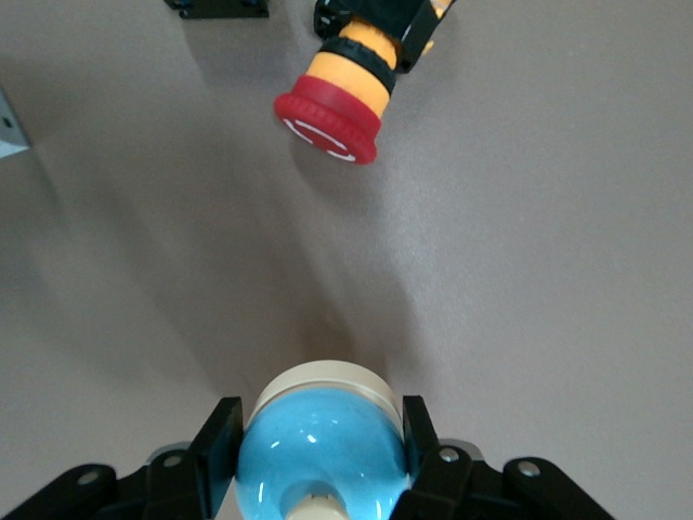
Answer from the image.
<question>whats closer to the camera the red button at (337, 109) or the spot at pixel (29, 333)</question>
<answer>red button at (337, 109)</answer>
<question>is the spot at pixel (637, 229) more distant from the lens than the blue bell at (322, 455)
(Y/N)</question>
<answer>Y</answer>
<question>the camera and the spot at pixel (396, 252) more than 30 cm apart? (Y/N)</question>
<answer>N</answer>
